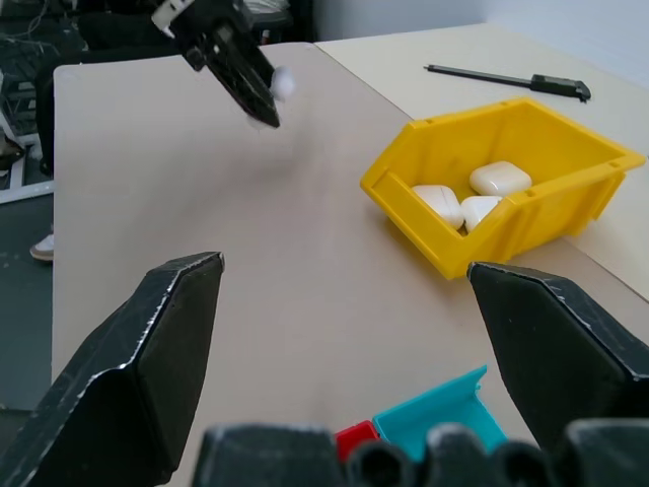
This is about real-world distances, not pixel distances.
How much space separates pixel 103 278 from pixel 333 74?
16.87 inches

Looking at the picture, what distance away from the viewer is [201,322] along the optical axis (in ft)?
0.271

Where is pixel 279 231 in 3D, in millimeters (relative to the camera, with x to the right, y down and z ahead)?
(-36, -7, 323)

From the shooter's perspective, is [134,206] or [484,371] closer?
[484,371]

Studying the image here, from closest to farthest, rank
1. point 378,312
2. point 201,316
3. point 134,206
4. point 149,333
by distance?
point 149,333 < point 201,316 < point 378,312 < point 134,206

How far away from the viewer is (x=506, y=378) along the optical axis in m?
0.086

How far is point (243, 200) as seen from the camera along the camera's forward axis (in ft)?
1.147

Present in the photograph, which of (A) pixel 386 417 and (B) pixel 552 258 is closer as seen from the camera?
(A) pixel 386 417

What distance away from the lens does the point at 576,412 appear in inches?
2.55

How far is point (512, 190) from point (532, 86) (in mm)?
303

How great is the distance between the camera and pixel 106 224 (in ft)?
1.045

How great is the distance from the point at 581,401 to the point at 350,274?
0.231 m

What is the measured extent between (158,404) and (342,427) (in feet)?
0.566

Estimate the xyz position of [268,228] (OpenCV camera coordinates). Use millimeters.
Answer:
(-45, -10, 326)

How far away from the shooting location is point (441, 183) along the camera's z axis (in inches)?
14.33

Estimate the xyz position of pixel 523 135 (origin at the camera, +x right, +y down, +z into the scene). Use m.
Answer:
(0.182, -0.096, 0.367)

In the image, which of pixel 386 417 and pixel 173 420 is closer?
pixel 173 420

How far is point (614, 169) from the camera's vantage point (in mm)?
285

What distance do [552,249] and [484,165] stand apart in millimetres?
102

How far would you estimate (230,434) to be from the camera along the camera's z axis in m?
0.047

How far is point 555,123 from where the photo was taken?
0.344m

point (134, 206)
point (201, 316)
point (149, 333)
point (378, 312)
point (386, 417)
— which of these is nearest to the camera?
point (149, 333)

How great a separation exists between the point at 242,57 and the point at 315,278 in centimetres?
17.5
